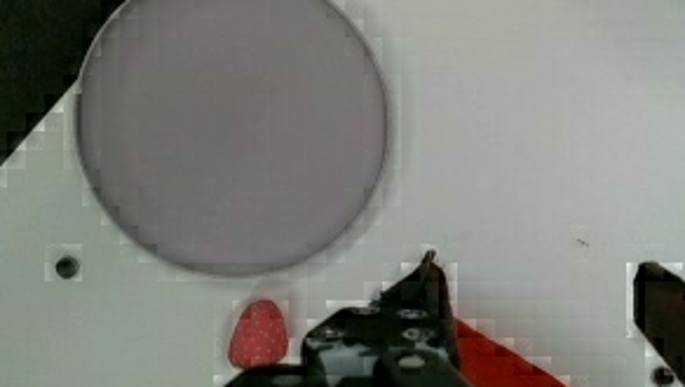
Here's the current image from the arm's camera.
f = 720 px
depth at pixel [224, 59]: 17 inches
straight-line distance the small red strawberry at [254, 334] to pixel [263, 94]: 6 inches
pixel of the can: not in view
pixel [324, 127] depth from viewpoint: 17 inches
